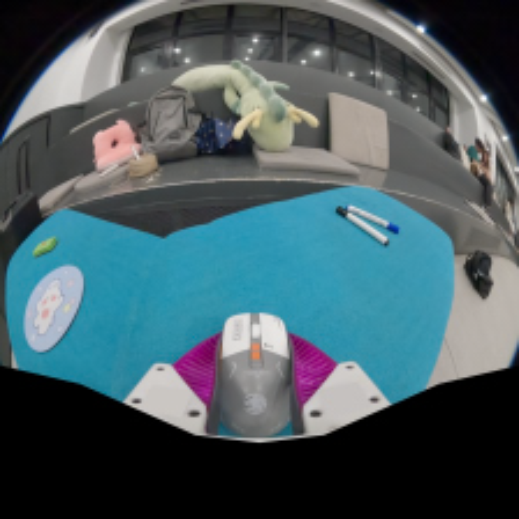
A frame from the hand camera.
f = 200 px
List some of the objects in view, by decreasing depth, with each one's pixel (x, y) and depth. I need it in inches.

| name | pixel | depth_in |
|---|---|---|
| beige cushion | [357, 128] | 37.5 |
| dark blue patterned fabric | [214, 135] | 34.0 |
| pink pillow | [114, 144] | 31.8 |
| beige cushion | [304, 158] | 31.0 |
| gray backpack | [172, 117] | 30.1 |
| green dragon plush toy | [267, 117] | 28.0 |
| small tan pouch | [140, 167] | 27.1 |
| whiteboard marker | [341, 212] | 16.8 |

